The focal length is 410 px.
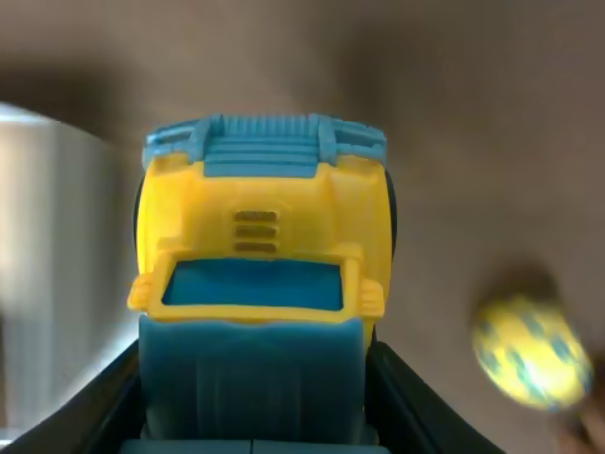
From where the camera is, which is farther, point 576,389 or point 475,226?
point 475,226

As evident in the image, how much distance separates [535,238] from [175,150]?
33.9 cm

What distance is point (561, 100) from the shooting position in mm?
347

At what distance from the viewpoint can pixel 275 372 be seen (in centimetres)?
7.0

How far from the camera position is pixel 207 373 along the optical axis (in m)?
0.069

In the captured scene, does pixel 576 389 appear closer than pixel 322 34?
Yes

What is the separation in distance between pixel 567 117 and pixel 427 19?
0.137 m

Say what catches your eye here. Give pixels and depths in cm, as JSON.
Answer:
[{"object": "yellow-and-blue plastic toy truck", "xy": [261, 290], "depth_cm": 7.5}]

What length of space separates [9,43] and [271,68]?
0.701 feet

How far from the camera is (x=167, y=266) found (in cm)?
7.6

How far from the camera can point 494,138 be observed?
34.3 centimetres

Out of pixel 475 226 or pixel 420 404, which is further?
pixel 475 226

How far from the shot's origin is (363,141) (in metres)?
0.090

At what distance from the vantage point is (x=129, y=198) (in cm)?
31.6

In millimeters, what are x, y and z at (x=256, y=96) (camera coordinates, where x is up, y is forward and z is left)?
(104, 324, 37)

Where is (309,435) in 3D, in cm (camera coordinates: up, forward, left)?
(-3.7, 7.2, -0.1)

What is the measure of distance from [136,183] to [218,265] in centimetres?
26.9

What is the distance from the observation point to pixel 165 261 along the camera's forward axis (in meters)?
0.077
